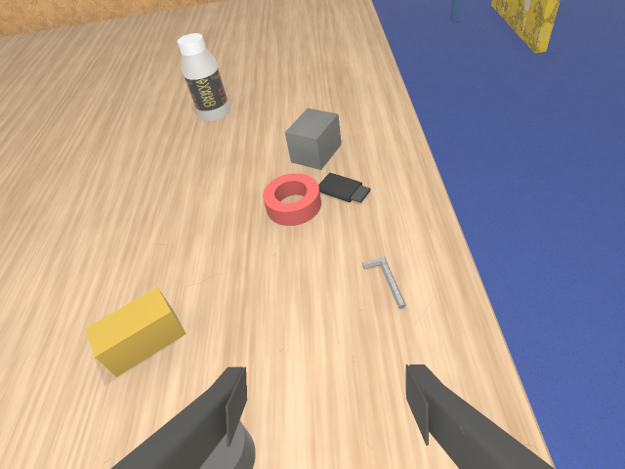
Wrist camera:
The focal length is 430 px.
- the hex key seen at x=389, y=278 depth estimate: 34.5cm
- the block seen at x=134, y=332-to-plug seen at x=343, y=188 depth gap: 11.2cm
- measured distance the bottle seen at x=203, y=78 to the hex key seen at x=389, y=278: 34.2cm
- pixel x=468, y=35 distance from viewpoint: 225.0cm
- sensor-to-bottle seen at x=203, y=78 distance: 51.6cm
